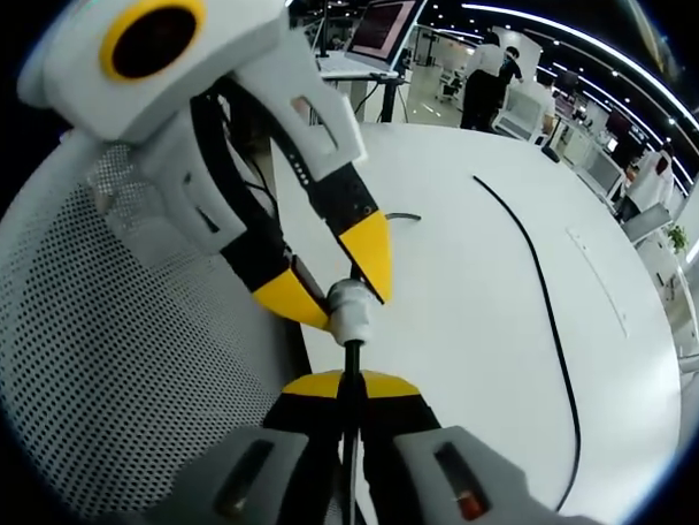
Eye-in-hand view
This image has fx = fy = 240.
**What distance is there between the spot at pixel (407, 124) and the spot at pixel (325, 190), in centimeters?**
62 cm

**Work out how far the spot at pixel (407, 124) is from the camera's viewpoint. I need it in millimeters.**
579 mm

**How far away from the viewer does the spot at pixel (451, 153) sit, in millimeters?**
496 mm

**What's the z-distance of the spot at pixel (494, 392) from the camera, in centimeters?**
19 cm

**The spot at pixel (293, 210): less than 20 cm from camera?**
no

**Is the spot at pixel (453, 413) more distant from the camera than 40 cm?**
no

